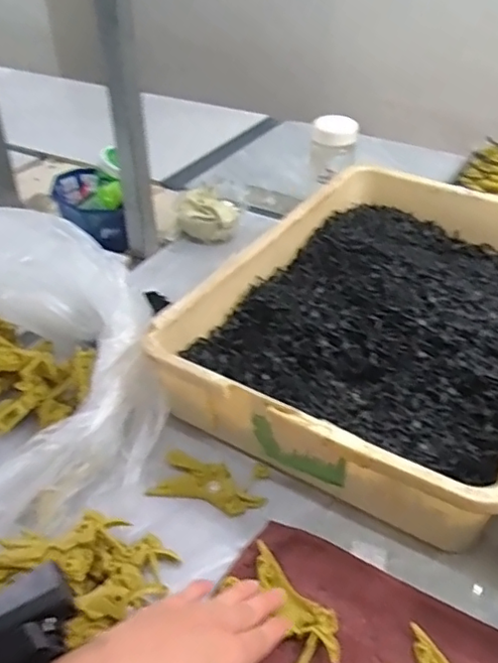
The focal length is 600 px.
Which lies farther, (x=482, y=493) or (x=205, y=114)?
(x=205, y=114)

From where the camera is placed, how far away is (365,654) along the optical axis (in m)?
0.428

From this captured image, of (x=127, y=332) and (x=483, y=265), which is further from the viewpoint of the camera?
(x=483, y=265)

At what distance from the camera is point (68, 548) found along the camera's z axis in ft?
1.489

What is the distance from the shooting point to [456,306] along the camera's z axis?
0.652m

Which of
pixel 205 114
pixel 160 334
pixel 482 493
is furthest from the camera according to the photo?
pixel 205 114

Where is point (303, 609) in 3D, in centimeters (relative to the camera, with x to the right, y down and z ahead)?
(4.1, 20.7, 44.4)

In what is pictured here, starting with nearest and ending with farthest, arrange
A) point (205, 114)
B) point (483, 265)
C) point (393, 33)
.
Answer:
point (483, 265) < point (205, 114) < point (393, 33)

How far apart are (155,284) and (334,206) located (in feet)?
0.892

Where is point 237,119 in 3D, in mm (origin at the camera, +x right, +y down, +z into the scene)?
(-28, -541, 1516)

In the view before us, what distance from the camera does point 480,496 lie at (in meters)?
0.425

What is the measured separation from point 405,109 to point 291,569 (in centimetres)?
190.5

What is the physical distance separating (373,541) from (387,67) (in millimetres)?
1804

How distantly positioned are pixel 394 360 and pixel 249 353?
154 millimetres

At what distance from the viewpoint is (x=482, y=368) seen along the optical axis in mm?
602

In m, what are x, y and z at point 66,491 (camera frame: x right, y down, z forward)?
(-0.157, 0.137, 0.520)

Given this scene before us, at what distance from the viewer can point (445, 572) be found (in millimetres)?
482

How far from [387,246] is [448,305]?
128 mm

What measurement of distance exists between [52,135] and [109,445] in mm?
1250

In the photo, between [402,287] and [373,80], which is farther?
[373,80]

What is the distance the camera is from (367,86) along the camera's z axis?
1985 millimetres

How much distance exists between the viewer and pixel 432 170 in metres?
1.262

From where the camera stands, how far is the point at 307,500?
537mm
